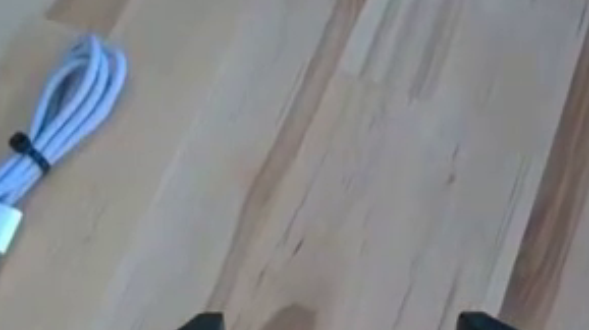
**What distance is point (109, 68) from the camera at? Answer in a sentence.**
From where the picture was taken, point (109, 68) is about 27 centimetres away.

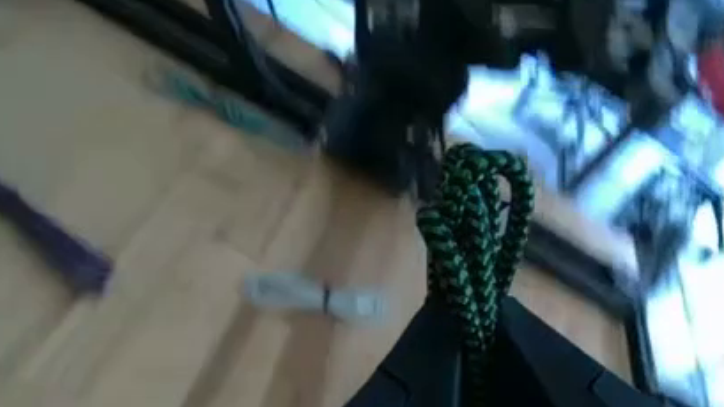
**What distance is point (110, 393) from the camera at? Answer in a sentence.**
From where the picture was taken, point (110, 393) is about 35 centimetres away.

